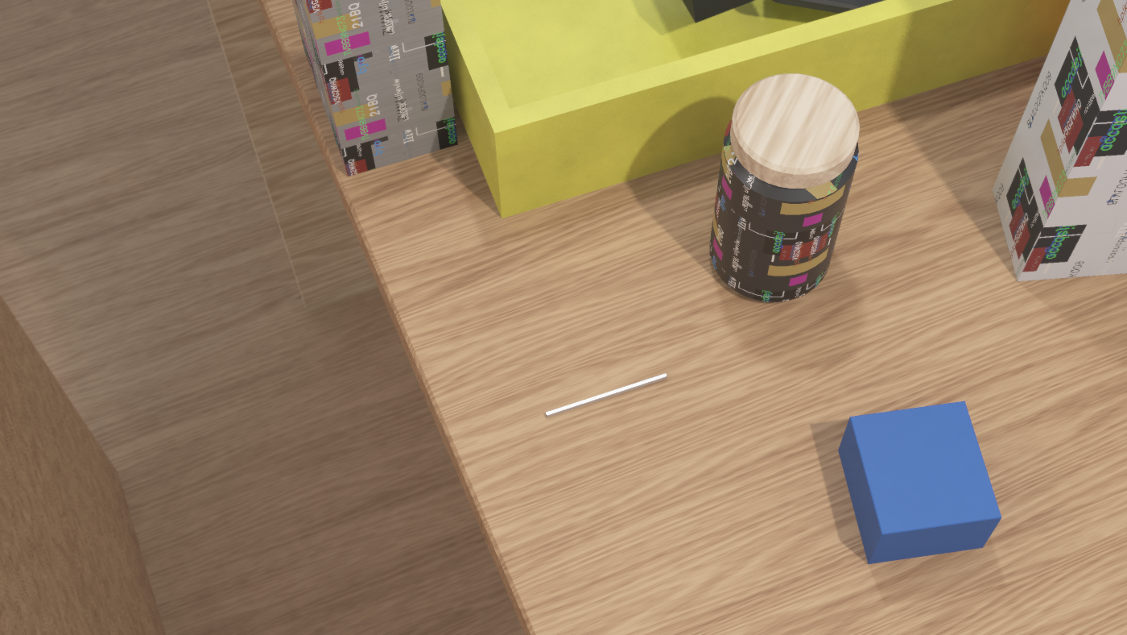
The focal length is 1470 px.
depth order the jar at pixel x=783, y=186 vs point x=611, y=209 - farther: point x=611, y=209
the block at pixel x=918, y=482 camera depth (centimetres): 67
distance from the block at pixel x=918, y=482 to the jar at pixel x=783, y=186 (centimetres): 15
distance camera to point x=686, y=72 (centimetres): 75
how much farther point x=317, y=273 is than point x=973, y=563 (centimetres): 111
